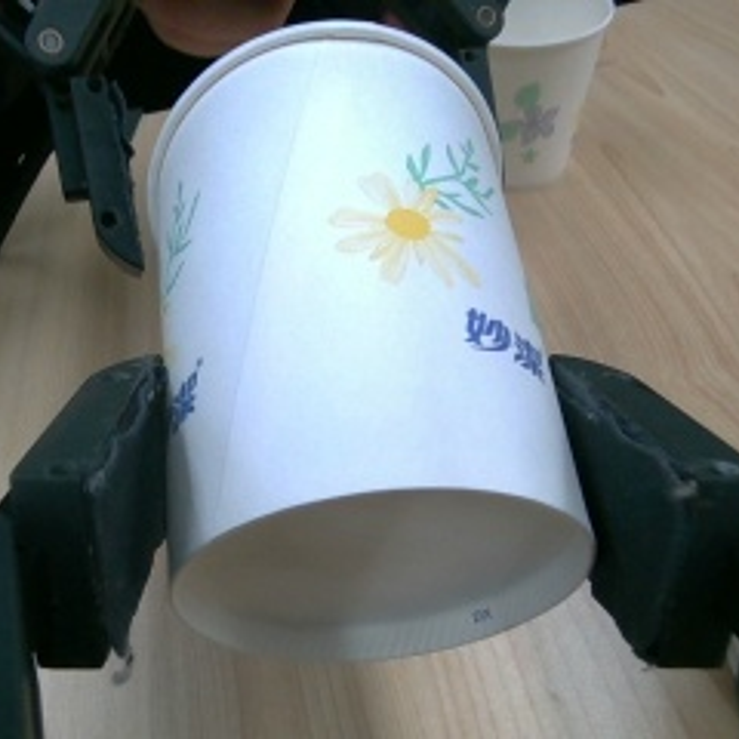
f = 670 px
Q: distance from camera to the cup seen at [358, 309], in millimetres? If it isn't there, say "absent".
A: 76 millimeters
